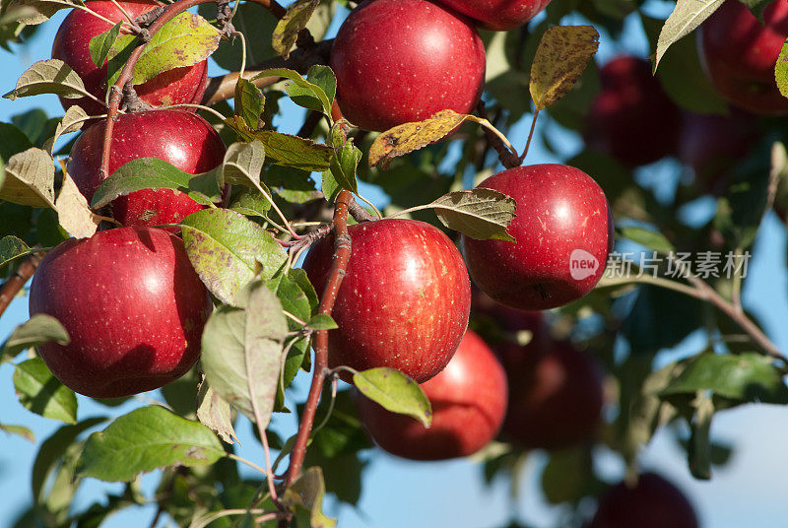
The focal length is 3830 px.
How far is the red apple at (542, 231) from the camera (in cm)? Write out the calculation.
Edges: (463, 238), (613, 238)
Actual span ≈ 7.0 cm
Apparent span = 613 - 463 = 150 px
Depth = focal length · actual span / apparent span = 3830 · 7.0 / 150 = 178.7 cm
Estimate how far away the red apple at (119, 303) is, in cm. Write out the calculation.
Edges: (28, 308), (211, 308)
Actual span ≈ 8.2 cm
Apparent span = 211 - 28 = 183 px
Depth = focal length · actual span / apparent span = 3830 · 8.2 / 183 = 171.6 cm
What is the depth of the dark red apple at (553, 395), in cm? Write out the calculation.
Edges: (553, 340), (553, 450)
Actual span ≈ 7.5 cm
Apparent span = 450 - 340 = 110 px
Depth = focal length · actual span / apparent span = 3830 · 7.5 / 110 = 261.1 cm
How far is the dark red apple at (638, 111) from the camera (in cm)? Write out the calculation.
Edges: (631, 55), (631, 168)
Actual span ≈ 8.2 cm
Apparent span = 168 - 55 = 113 px
Depth = focal length · actual span / apparent span = 3830 · 8.2 / 113 = 277.9 cm
